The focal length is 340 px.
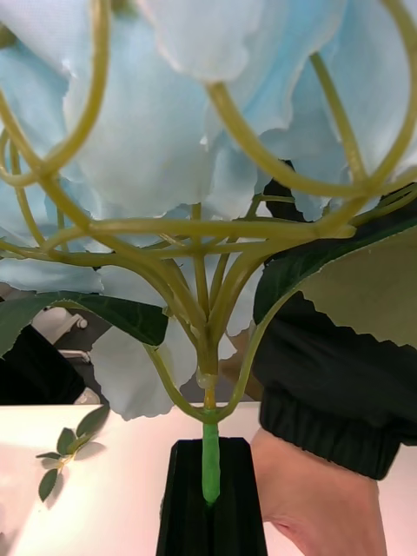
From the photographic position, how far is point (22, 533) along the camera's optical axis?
1.514ft

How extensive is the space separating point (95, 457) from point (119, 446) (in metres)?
0.040

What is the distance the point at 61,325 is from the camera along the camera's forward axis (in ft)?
7.048

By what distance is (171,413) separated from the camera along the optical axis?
19.79 inches

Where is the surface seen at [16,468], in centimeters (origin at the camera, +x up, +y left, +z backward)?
(-31.0, 30.6, -55.2)

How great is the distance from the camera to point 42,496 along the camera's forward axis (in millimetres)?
473

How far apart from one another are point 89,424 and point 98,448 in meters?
0.046

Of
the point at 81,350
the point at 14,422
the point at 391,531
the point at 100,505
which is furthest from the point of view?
the point at 81,350

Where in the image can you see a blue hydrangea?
(165, 130)

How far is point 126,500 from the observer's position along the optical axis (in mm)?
432

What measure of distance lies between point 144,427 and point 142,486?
3.26 inches

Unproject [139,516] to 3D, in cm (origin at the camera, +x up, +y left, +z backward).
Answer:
(-28.8, 7.8, -41.0)

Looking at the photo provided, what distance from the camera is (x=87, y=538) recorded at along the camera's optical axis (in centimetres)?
41.8

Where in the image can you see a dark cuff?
(335, 408)

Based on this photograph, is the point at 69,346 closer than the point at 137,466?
No

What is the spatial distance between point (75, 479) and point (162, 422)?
0.492ft

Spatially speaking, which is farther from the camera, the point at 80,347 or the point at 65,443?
the point at 80,347

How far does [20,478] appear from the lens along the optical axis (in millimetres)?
536

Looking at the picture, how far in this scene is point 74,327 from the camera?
7.233ft
